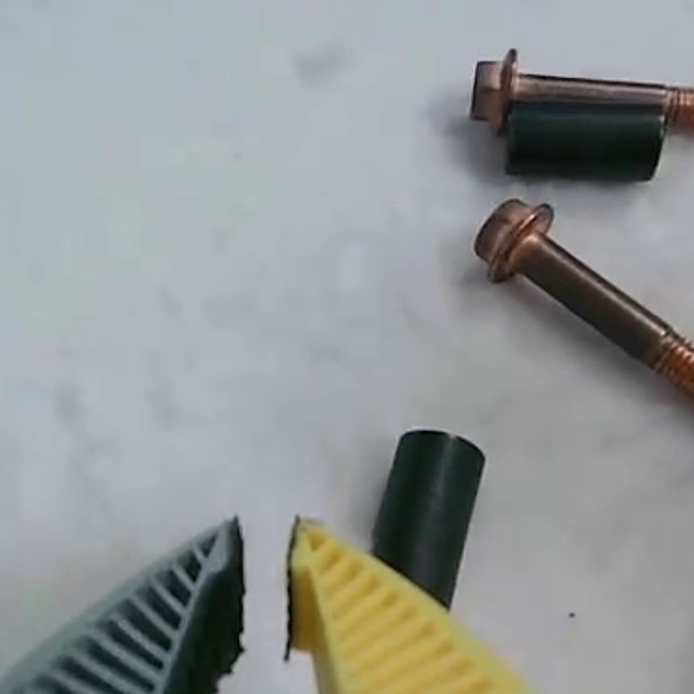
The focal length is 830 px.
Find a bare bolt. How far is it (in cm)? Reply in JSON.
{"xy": [628, 323], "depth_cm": 17.5}
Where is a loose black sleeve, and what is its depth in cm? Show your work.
Location: (429, 509)
Endpoints: (381, 504), (467, 524)
Apparent span = √((467 - 381)² + (524 - 504)²) = 88 px
Physical span ≈ 1.7 cm
Depth = focal length · physical span / apparent span = 830 · 1.7 / 88 = 16.0 cm
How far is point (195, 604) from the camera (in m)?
0.107
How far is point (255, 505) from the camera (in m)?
0.180
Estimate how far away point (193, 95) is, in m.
0.241
